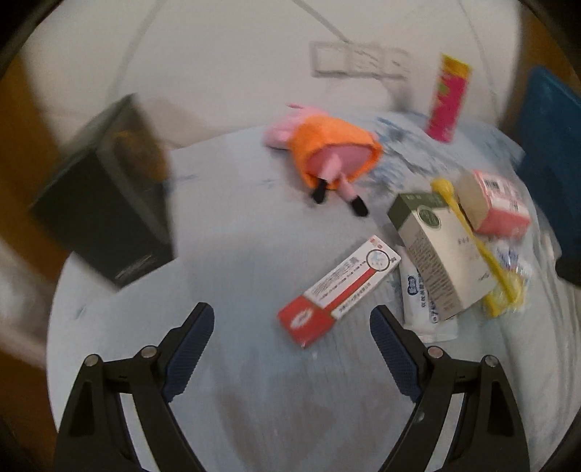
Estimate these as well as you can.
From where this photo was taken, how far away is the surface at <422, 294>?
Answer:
7.5 in
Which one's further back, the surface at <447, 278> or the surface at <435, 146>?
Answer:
the surface at <435, 146>
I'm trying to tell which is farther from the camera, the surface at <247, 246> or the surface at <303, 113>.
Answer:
the surface at <303, 113>
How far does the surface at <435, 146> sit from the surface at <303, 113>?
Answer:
11.4 in
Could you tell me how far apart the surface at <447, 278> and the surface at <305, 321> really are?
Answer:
5.4 in
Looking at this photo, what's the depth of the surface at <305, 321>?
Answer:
7.4 in
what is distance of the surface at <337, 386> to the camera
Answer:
6.7 in
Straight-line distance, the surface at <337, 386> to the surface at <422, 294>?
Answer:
4.7 in
